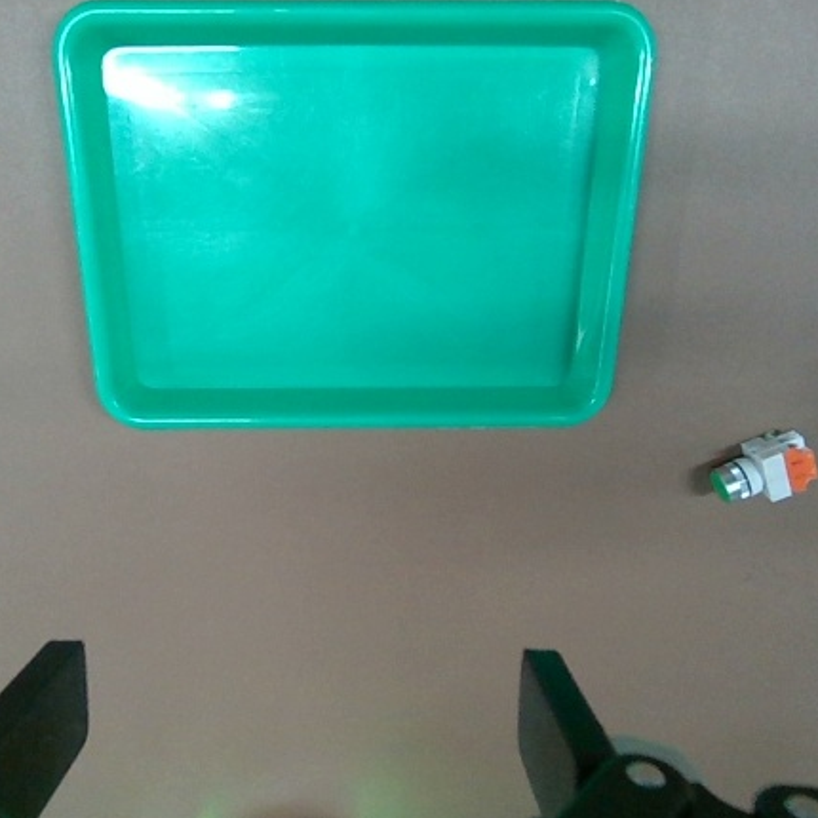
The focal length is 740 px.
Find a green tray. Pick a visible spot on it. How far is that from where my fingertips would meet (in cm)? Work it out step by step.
Where the fingertips would meet: at (304, 692), depth ≈ 16.4 cm
Green tray: at (354, 214), depth ≈ 46.4 cm
Forward = object depth − fingertip depth = 46.4 − 16.4 = 30.0 cm
Right of the fingertips ≈ 1.3 cm
Down from the fingertips ≈ -18.8 cm
Straight-line distance = √(forward² + right² + down²) = √(30.0² + 1.3² + (-18.8)²) = 35.4 cm
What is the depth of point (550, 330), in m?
0.495
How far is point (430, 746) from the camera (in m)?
0.632
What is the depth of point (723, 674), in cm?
61.2
